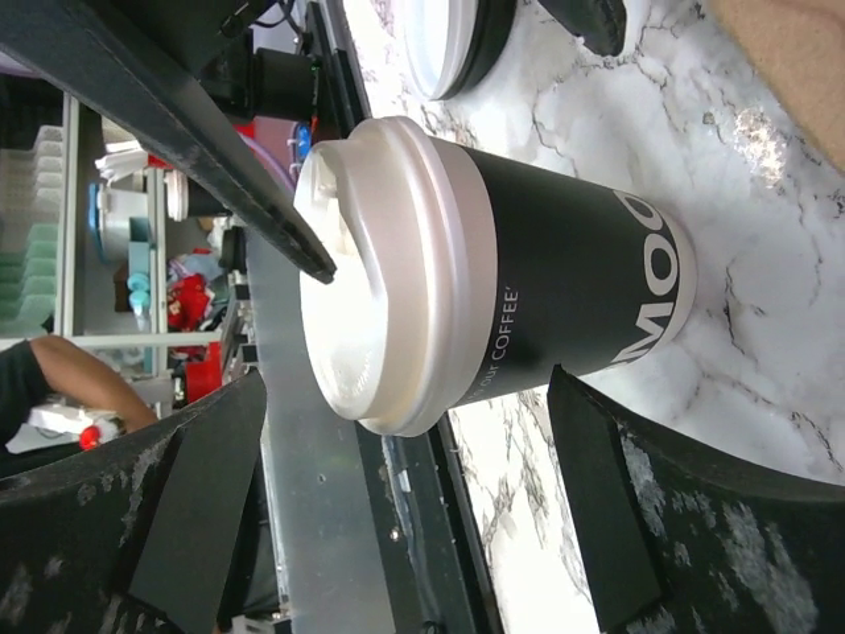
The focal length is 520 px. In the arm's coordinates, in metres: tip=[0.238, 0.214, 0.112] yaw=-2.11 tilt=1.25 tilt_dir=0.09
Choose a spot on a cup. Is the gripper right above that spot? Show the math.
Cup: pixel (491, 270)
Going straight down, the gripper lands at: (405, 388)
Offset right in the picture ≈ 0.031 m
Offset up in the picture ≈ 0.032 m
Picture right, in the arm's axes = (cos(yaw), sin(yaw)) = (cos(-2.11), sin(-2.11)) = (-0.513, -0.858)
Picture up, in the arm's axes = (-sin(yaw), cos(yaw)) = (0.858, -0.513)
Move = offset right * picture right + offset up * picture up = 0.031 * (-0.513, -0.858) + 0.032 * (0.858, -0.513) = (0.012, -0.043) m
Goal = tip + move = (0.238, 0.214) + (0.012, -0.043) = (0.250, 0.171) m
Length of the move = sqrt(0.012^2 + (-0.043)^2) = 0.045 m
Lined up (within 0.02 m)? 0.045 >= 0.02, so no
